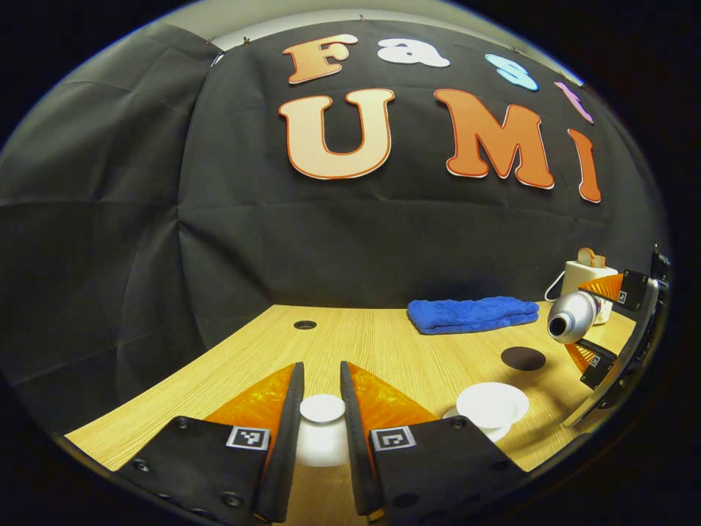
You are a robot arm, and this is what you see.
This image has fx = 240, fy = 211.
Which is farther from the spot the photo was taken from, pixel column 341, row 427 or pixel column 236, row 180? Pixel column 236, row 180
Estimate the real-world distance between pixel column 258, row 261 and pixel column 406, row 296. No need to be exact. Write numbers in words. Forty-four centimetres
From the camera, how far is pixel column 258, row 261? No need to be exact. Write numbers in words. Sixty-three centimetres
dist pixel column 341, row 427 to pixel column 493, row 161? No need to be exact. Write numbers in words. Sixty-eight centimetres
Camera distance of pixel column 350, row 123? No need to be exact. Write numbers in words. Fifty-two centimetres
How far off is pixel column 493, row 161 from whoever took this picture? No need to be exact. Write numbers in words. Forty-eight centimetres
Tell me the distance from the viewpoint to pixel column 189, row 166. No need to be exact. Write numbers in words. Fifty-two centimetres
distance camera pixel column 406, row 296
No need to be exact. Write numbers in words. Sixty-four centimetres
